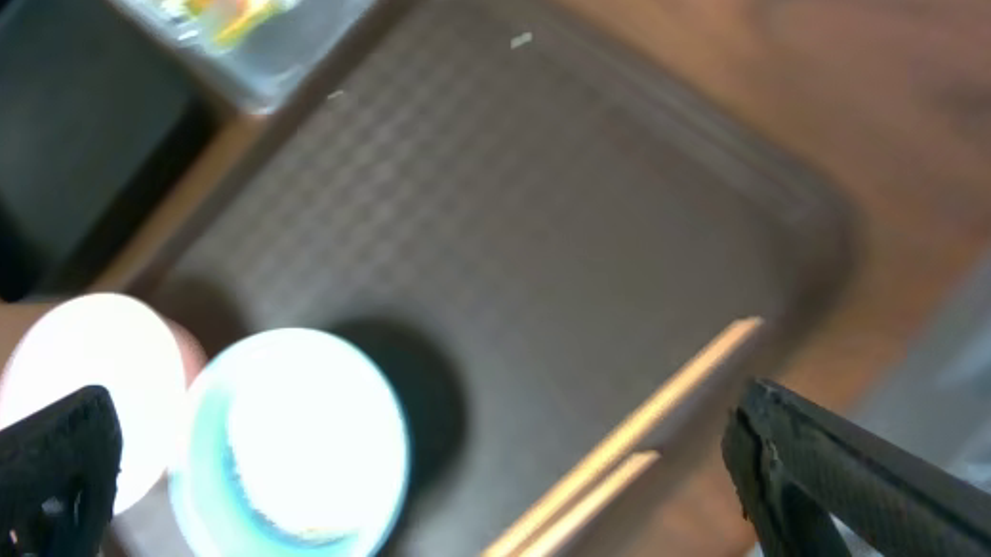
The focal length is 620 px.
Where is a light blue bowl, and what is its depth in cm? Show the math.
Pixel: (204, 506)
Edges: (183, 442), (408, 442)
Size in pixels = 408 - 183 = 225 px
Real size: about 11.5 cm
Depth = focal length * real size / size in pixels = 620 * 11.5 / 225 = 31.7 cm
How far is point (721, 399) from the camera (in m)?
0.29
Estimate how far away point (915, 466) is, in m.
0.07
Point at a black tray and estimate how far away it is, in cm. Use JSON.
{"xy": [40, 117], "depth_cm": 46.8}
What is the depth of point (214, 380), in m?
0.32
